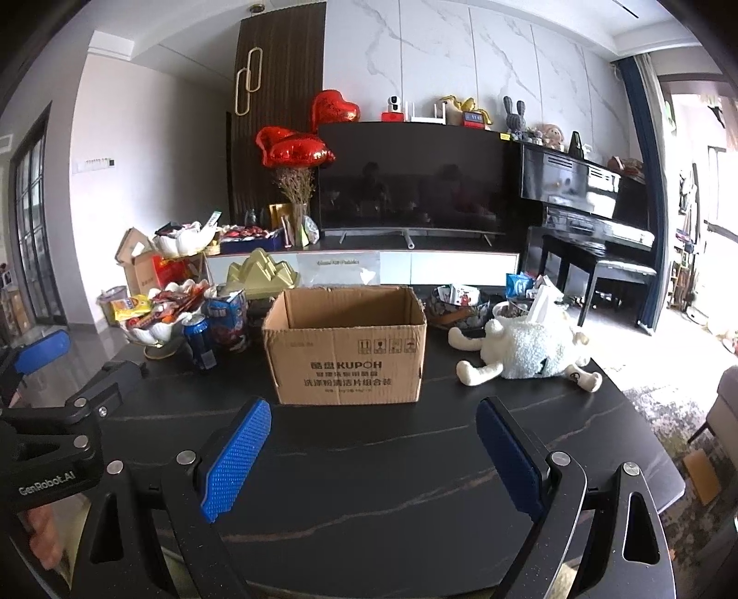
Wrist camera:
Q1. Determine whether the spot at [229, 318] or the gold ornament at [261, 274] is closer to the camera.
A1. the spot at [229, 318]

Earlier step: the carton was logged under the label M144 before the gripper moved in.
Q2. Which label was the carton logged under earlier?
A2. The carton was logged under the label M144.

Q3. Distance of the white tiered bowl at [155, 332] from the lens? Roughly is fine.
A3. approx. 466mm

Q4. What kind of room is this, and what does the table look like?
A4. It looks like a living room with a dark table that has pale marble-like veins.

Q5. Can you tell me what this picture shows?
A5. Two blue-padded gripper jaws reach over a dark table holding an open carton, snacks and a fluffy white plush, with a large TV and red heart balloons behind.

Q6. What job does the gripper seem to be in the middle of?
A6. Perhaps packing or tidying tabletop items

